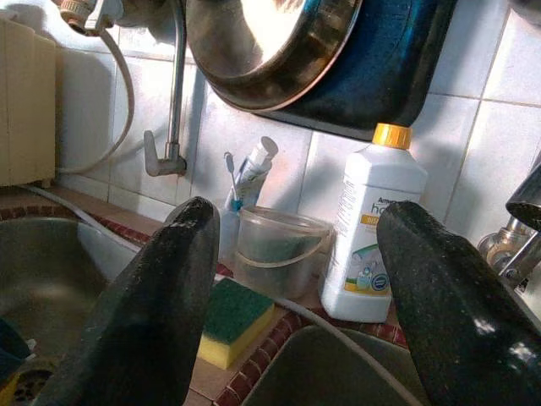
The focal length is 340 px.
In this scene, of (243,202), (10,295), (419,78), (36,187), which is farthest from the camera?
(36,187)

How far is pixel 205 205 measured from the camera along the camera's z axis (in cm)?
9.1

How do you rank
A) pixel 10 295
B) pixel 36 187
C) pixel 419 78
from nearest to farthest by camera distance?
pixel 419 78 < pixel 10 295 < pixel 36 187

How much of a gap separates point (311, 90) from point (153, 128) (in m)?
0.308

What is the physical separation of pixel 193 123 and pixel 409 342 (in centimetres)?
51.5

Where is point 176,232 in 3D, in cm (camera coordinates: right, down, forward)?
(-2.1, 0.7, 7.5)

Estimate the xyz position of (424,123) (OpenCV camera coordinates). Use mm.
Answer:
(185, -90, 404)

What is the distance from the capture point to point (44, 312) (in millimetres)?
550

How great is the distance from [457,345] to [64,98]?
77.0 cm

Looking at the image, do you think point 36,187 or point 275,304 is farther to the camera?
point 36,187

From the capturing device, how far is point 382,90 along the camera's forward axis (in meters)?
0.373

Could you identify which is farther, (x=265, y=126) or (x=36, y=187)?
(x=36, y=187)

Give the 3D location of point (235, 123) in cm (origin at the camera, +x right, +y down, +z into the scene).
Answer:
(-5.2, -11.3, 51.5)

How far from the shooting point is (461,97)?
38.5 centimetres

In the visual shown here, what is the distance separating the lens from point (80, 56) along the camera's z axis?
628mm

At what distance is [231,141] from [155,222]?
0.681 feet

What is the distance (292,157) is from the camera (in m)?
0.485

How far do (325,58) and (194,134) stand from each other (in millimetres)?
258

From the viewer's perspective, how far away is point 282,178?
1.628ft

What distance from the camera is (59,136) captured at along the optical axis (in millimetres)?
675

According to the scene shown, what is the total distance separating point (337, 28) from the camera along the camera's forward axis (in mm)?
357

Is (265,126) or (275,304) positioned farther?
(265,126)

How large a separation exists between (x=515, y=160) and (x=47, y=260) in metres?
0.688
